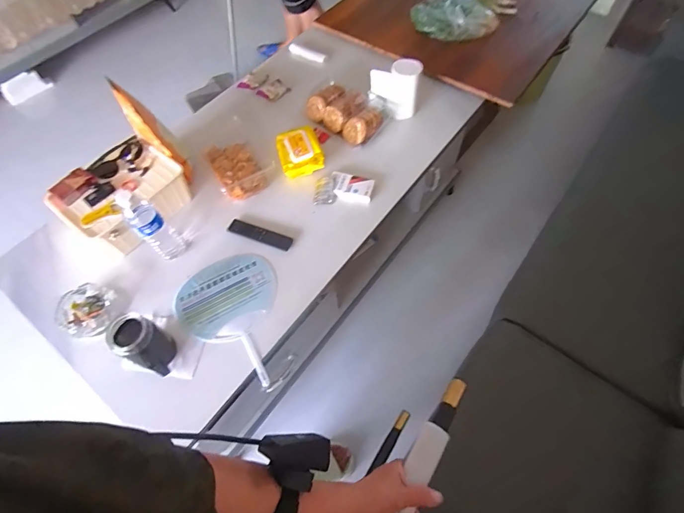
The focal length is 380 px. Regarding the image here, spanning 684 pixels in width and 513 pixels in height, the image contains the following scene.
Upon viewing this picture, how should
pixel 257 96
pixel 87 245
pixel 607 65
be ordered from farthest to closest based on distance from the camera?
pixel 607 65 → pixel 257 96 → pixel 87 245

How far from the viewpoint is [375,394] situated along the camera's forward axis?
46.56 inches

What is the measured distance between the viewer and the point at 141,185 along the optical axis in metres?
0.888

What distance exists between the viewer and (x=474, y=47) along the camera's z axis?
3.918 feet

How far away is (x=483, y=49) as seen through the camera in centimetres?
119.5

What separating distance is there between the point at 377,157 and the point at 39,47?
1.962 metres

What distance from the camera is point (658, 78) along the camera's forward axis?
1.256m

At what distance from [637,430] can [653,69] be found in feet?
4.129

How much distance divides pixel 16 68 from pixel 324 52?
165.8 cm

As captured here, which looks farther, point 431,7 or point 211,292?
point 431,7

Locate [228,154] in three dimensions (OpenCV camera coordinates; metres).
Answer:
(-0.308, -0.278, 1.029)

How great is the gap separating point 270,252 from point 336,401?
55.6 cm

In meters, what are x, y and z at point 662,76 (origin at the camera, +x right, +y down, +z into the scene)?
(1.058, -0.594, 1.250)

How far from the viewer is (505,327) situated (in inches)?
36.95

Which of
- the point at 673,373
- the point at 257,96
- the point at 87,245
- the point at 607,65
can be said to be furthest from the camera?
the point at 607,65

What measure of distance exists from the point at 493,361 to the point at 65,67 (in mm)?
2441

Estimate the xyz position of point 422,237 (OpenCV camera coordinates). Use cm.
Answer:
(30.6, -7.1, 143.3)

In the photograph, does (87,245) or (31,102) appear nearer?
(87,245)

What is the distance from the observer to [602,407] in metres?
0.781

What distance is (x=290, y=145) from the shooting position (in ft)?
3.304

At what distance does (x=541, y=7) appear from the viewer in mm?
1252

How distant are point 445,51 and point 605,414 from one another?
109.2 cm

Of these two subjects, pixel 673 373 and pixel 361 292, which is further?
pixel 361 292
